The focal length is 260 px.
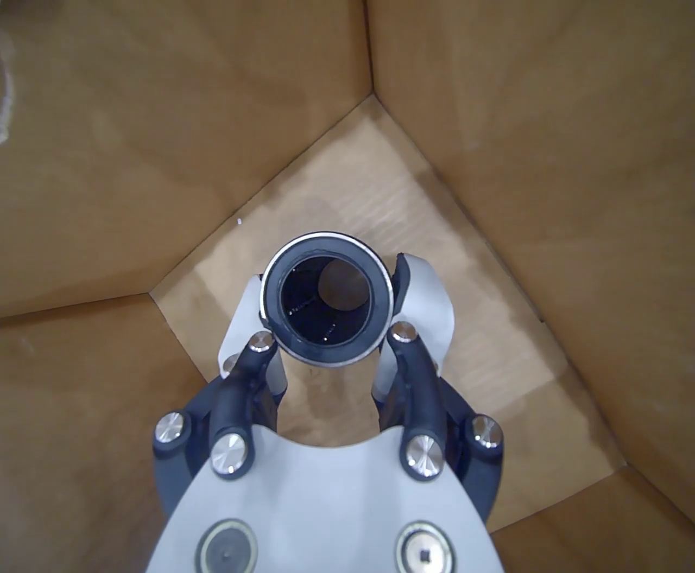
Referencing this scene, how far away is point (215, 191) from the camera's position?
14.5cm

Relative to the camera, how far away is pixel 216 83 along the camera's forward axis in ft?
0.291

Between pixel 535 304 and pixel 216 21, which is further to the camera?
pixel 535 304

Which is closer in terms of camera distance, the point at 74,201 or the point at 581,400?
the point at 74,201

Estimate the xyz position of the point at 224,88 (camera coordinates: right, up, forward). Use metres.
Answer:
(-0.041, 0.069, 0.093)

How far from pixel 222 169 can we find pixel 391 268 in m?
0.110

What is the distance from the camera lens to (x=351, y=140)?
16.0 centimetres

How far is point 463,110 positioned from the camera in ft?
0.290

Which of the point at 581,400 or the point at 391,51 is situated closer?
the point at 391,51

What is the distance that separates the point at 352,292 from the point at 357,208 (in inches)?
2.10

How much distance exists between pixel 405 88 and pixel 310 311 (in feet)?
0.371

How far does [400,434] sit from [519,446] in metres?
0.154

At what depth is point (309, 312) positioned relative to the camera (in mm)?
117

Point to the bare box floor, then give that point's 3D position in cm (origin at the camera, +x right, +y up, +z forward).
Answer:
[391, 216], at (3.4, 3.6, 15.9)

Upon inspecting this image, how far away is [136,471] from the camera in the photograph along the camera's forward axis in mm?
126

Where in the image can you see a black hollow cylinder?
[328,302]

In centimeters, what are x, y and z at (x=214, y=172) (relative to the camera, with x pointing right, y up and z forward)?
(-6.2, 5.2, 13.0)

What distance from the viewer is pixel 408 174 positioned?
15.5cm

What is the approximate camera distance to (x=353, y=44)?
111mm
